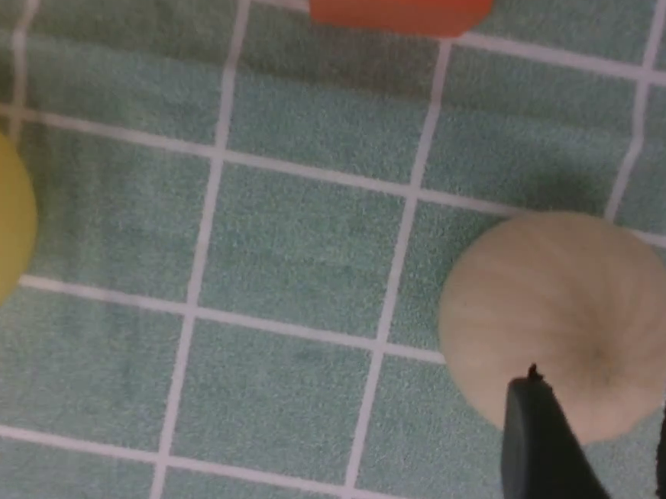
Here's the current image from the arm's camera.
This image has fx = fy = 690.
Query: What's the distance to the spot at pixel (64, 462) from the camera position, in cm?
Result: ~17.4 cm
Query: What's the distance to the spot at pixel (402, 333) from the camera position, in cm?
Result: ~17.1 cm
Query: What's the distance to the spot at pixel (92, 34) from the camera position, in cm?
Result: ~16.3 cm
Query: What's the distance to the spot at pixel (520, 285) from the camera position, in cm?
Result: ~13.8 cm
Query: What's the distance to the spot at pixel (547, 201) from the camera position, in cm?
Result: ~16.9 cm
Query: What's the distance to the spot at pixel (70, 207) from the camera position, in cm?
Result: ~16.7 cm
